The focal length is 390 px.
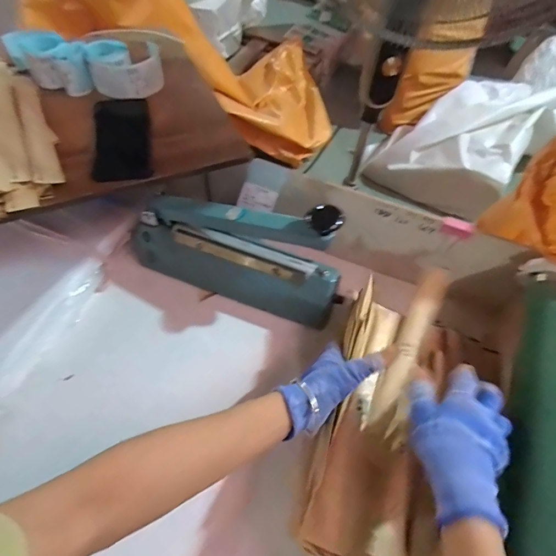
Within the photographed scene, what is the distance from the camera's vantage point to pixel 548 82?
1.514m

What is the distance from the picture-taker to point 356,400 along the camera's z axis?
16.50 inches

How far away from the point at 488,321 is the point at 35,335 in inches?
25.43

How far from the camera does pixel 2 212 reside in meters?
0.463

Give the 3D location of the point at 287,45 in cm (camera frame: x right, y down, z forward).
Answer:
(3.8, -96.7, 161.2)

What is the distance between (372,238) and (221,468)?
39.5 cm

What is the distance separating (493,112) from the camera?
1.384 meters

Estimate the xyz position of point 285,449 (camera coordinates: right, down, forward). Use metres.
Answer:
(0.010, 0.206, 0.465)

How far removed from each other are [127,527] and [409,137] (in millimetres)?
1421

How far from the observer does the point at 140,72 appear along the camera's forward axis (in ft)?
1.959

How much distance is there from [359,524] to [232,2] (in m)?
1.863

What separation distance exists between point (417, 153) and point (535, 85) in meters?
0.608

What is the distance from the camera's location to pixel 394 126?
1622 mm

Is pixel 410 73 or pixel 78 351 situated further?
pixel 410 73

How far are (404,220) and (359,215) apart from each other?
0.210 feet

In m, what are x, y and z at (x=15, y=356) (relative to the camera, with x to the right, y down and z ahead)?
(-0.343, 0.102, 0.507)

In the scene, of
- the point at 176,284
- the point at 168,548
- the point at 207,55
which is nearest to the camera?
the point at 168,548

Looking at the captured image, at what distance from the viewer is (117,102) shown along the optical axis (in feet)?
1.935

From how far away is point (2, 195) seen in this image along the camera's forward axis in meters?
0.456

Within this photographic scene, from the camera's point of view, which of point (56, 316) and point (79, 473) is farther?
point (56, 316)

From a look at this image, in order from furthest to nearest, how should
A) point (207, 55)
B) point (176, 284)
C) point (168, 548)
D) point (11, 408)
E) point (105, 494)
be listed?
1. point (207, 55)
2. point (176, 284)
3. point (11, 408)
4. point (168, 548)
5. point (105, 494)

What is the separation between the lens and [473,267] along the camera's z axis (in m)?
0.556

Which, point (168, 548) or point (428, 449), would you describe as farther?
point (168, 548)
